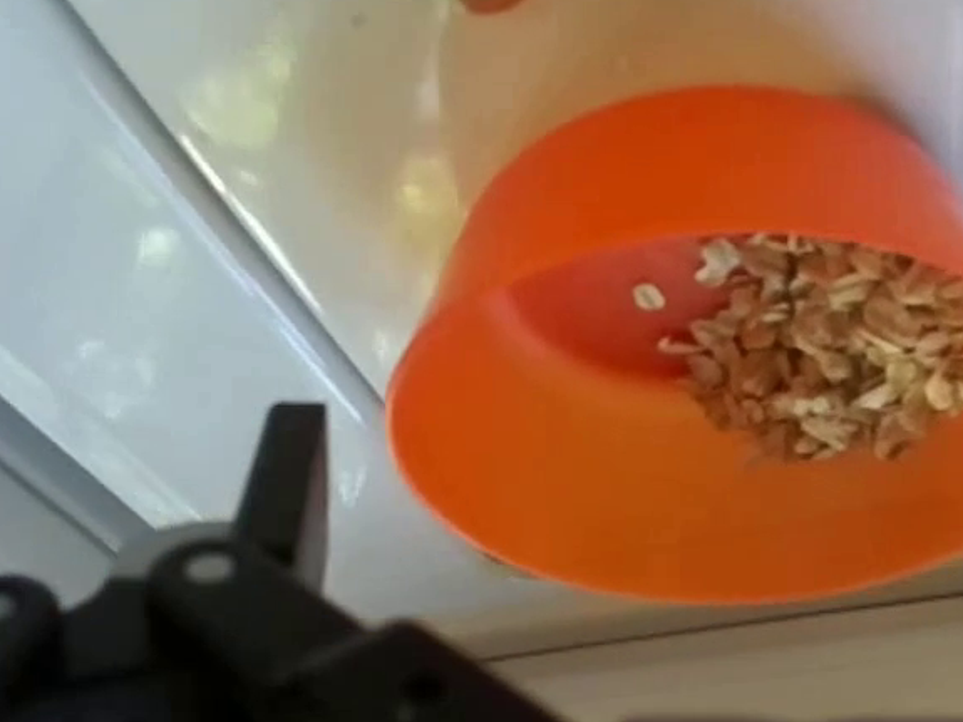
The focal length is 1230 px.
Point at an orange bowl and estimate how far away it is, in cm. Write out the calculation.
Position in the image: (556, 446)
Edge pixels: (553, 576), (917, 144)
Size in pixels = √((917 - 553)² + (576 - 144)²) = 565 px
True size ≈ 11.4 cm
Depth = focal length · true size / size in pixels = 1230 · 11.4 / 565 = 24.8 cm
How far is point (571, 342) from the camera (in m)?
0.273
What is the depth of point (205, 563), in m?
0.115
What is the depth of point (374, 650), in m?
0.095
